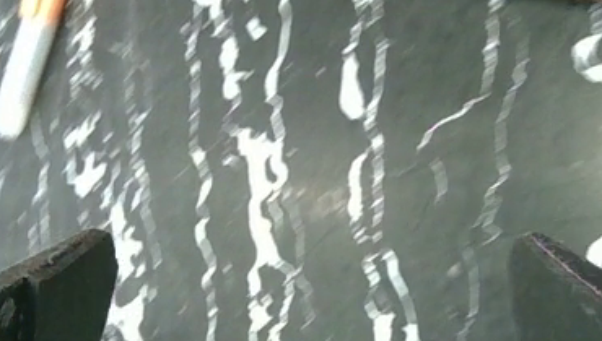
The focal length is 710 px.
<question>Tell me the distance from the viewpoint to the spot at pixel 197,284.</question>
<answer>34.3 cm</answer>
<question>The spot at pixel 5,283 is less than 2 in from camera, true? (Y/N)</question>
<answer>N</answer>
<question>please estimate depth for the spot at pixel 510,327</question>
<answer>24.6 cm</answer>
